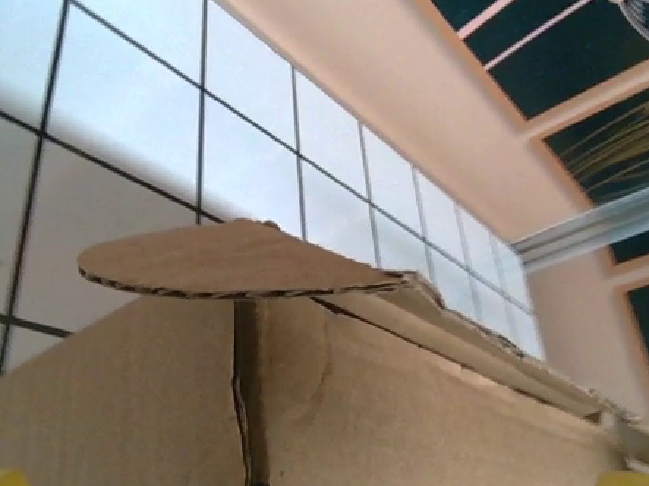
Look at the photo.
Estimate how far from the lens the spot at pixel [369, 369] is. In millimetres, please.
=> About 140mm.
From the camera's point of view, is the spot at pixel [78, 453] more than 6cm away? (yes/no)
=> Yes.
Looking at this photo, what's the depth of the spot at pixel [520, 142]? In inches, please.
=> About 28in.
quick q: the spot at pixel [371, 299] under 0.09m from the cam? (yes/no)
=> No.
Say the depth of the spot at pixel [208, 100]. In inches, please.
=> About 16in.
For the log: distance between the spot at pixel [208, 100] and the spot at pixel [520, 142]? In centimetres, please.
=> About 43cm.
